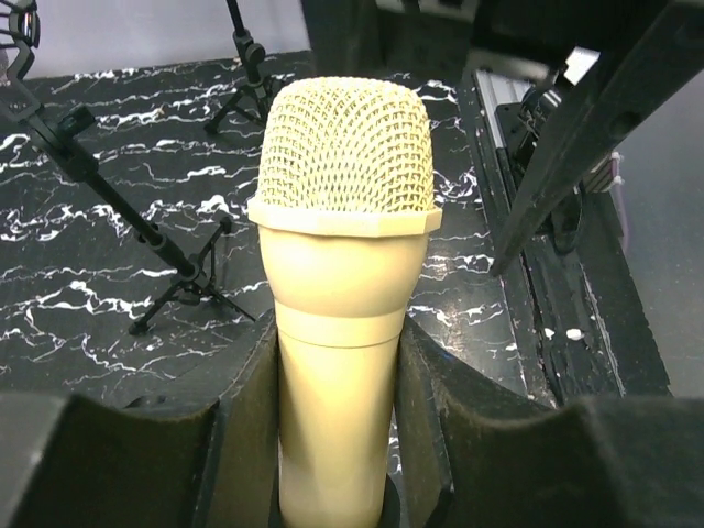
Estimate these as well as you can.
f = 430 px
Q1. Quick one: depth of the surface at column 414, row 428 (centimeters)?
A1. About 9.5 centimeters.

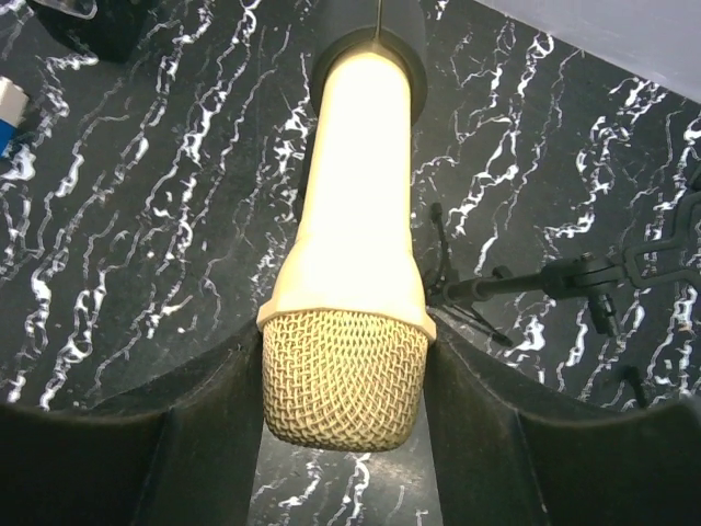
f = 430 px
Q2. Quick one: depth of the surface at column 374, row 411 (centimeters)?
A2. About 10.9 centimeters.

